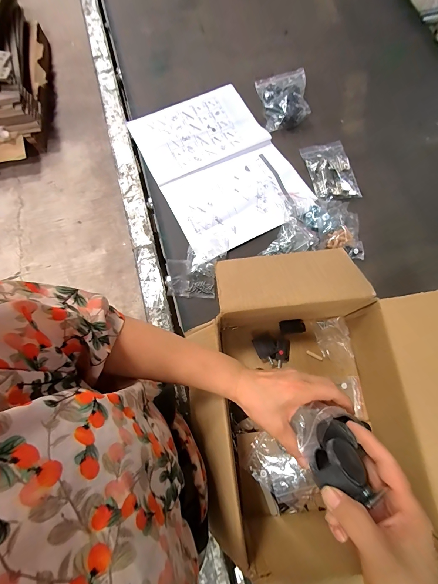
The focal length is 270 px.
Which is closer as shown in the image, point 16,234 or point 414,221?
point 414,221

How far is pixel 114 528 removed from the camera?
0.18m

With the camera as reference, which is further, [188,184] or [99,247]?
[99,247]

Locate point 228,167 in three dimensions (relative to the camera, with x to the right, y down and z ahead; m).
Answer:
(0.022, -0.284, 0.616)

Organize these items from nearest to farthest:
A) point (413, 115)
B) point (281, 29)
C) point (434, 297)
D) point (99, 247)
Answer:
point (434, 297)
point (413, 115)
point (281, 29)
point (99, 247)

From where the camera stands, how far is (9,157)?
64.56 inches

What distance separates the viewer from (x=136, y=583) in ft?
0.57

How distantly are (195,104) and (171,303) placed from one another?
0.52 meters

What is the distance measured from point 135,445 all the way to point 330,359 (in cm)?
38.5

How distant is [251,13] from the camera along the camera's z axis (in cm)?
77.6

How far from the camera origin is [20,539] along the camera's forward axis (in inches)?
5.42

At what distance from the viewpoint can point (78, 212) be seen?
5.345ft

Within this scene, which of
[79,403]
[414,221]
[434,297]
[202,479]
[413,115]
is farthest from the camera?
[413,115]

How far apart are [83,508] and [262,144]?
700 mm

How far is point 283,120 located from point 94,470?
740mm

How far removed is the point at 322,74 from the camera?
699 mm

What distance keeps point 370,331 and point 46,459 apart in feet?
1.43

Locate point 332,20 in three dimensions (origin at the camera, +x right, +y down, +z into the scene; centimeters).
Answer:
(34.3, -82.1, 81.3)

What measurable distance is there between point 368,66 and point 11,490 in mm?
1042

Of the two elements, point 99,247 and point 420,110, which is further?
point 99,247

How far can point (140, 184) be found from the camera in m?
0.63

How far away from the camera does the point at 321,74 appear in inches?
27.52

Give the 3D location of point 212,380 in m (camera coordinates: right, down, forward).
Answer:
(-0.008, 0.107, 0.326)
